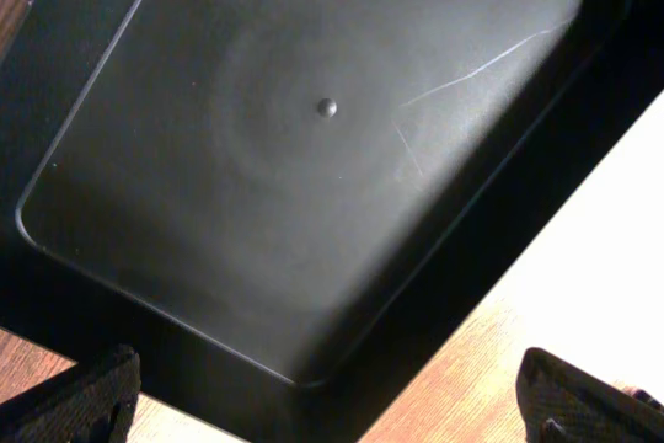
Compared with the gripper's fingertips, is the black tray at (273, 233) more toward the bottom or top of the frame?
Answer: The black tray at (273, 233) is nearer the top of the frame than the gripper's fingertips.
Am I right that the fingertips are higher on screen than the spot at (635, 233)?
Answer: No.
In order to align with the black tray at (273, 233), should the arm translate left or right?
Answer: Left for the black tray at (273, 233).
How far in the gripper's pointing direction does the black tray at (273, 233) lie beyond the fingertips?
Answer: About 3.8 in along the axis.
